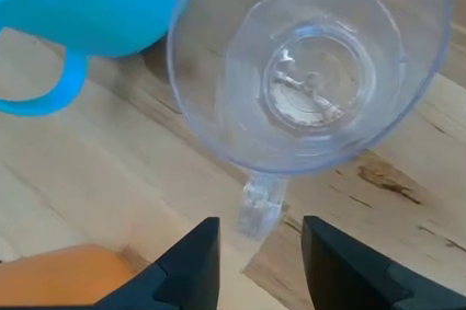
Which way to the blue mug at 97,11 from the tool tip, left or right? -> left
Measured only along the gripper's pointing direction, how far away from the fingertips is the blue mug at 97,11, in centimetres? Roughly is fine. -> 5 cm
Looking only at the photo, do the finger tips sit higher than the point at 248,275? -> yes
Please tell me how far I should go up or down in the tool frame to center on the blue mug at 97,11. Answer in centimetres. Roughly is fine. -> 7 cm up
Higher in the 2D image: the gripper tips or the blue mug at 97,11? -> the blue mug at 97,11
